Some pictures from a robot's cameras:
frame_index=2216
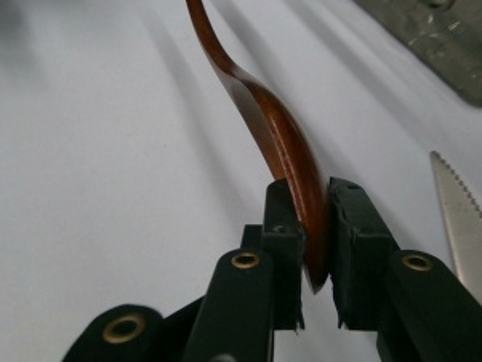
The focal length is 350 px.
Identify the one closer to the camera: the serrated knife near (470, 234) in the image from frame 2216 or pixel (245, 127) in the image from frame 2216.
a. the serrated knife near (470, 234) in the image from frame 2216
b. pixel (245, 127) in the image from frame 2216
a

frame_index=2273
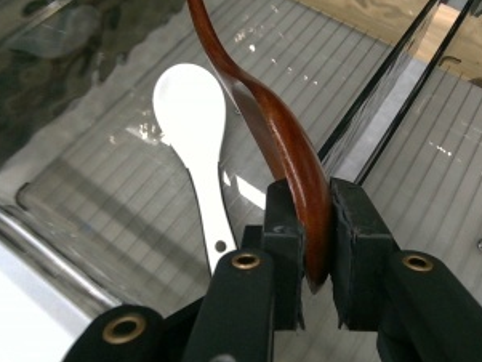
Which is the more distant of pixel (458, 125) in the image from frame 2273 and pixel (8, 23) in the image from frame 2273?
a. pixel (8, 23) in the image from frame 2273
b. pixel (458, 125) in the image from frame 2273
b

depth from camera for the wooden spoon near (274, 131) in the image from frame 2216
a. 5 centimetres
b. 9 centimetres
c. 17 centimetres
b

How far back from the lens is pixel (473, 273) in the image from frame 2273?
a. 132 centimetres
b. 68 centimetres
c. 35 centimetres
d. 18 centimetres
d

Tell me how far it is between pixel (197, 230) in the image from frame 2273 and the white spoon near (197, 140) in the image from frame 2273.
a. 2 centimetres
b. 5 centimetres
b

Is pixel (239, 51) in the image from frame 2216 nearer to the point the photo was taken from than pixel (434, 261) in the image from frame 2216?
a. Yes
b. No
b

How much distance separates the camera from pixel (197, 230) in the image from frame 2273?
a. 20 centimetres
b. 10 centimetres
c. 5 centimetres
a

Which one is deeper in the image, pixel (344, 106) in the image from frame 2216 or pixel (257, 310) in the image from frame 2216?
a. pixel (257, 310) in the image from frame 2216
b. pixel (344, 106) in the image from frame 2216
b

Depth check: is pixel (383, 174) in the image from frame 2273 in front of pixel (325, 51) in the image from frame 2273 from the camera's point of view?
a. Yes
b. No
a

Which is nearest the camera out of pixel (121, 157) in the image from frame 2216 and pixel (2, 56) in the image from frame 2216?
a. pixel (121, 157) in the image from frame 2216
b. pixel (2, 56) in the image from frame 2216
a

